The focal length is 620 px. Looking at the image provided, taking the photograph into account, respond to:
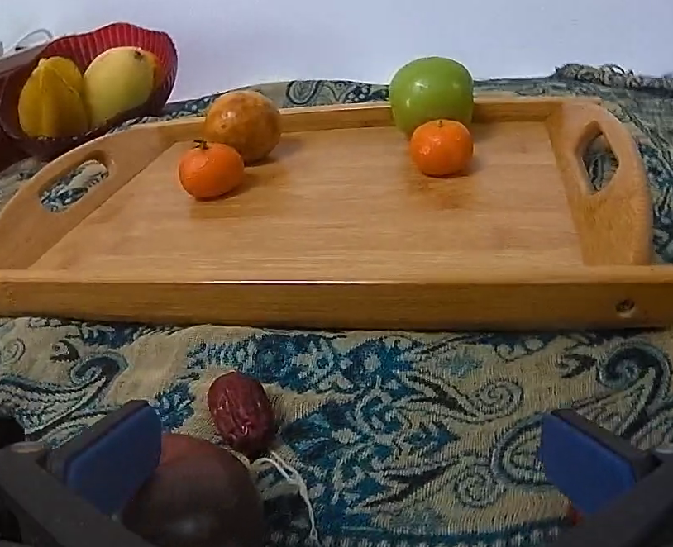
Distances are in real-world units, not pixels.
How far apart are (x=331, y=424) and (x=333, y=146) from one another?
0.258 meters

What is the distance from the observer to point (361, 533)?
179 millimetres

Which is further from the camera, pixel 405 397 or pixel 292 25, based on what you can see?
pixel 292 25

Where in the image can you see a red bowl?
(162, 53)

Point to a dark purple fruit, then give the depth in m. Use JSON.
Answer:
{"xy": [195, 516], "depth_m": 0.149}

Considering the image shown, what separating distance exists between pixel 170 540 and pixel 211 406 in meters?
0.074

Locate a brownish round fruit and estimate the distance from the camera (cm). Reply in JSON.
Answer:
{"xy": [245, 125], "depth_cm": 39.7}

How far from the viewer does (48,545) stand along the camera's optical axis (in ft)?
0.218

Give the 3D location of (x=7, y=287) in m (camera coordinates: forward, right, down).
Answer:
(0.285, -0.169, 0.008)

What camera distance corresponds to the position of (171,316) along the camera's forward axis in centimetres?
26.9

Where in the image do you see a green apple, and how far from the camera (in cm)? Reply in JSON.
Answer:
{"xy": [432, 96], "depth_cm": 37.9}

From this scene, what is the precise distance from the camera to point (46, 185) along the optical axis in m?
0.379

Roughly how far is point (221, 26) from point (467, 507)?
755 millimetres

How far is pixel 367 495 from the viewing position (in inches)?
7.47

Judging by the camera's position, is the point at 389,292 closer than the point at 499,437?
No

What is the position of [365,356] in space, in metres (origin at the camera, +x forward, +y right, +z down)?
(0.236, 0.011, 0.032)

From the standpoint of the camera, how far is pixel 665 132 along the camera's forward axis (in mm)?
419

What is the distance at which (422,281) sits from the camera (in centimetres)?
23.0

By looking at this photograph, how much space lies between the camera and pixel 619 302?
8.68 inches

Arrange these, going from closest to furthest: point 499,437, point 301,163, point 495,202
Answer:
point 499,437
point 495,202
point 301,163

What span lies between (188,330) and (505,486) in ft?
0.491

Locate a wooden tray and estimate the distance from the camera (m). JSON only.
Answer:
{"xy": [319, 297], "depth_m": 0.244}
